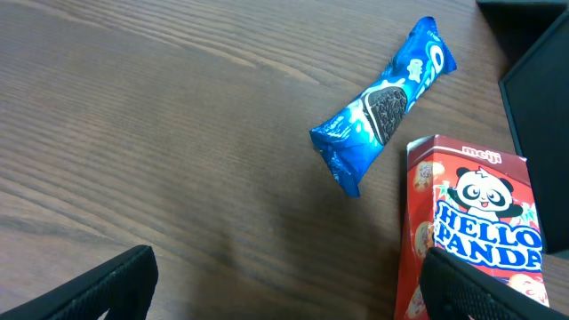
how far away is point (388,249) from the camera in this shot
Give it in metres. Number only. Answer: 0.190
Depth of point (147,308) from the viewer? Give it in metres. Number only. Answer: 0.090
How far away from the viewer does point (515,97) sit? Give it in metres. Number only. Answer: 0.270
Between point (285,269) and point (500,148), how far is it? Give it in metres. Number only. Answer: 0.212
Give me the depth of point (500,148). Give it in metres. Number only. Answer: 0.247
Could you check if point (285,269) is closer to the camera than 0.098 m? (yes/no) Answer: No.
